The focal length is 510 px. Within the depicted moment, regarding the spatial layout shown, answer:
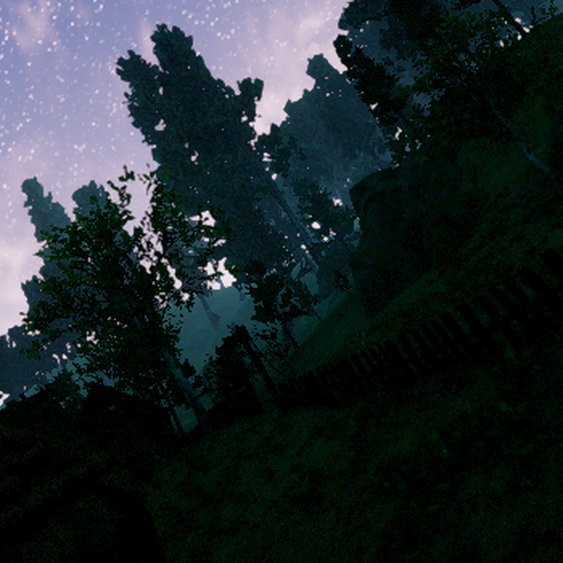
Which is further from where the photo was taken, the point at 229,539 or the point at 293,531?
the point at 229,539

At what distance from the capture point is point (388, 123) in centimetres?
5985

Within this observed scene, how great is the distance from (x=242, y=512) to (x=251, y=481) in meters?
1.56

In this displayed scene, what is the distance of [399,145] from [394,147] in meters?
0.78

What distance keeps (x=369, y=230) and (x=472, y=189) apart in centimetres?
1297

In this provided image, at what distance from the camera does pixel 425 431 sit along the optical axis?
12220mm

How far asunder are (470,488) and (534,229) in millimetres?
19144

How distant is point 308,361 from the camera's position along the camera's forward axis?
48.7 m

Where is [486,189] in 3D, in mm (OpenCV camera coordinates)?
(15745, -7500, 41659)

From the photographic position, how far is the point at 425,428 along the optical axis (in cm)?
1230

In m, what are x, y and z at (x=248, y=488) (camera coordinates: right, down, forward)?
(-1.17, 6.51, 18.04)

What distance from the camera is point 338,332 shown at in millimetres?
51998

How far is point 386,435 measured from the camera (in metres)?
13.2

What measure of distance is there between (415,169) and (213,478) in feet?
135

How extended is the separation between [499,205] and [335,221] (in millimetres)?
42588

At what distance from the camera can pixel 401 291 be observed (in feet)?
141

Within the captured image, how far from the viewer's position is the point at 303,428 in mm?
18841

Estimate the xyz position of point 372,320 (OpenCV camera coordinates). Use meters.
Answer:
(6.45, 2.52, 39.71)

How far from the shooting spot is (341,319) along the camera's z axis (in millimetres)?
59310
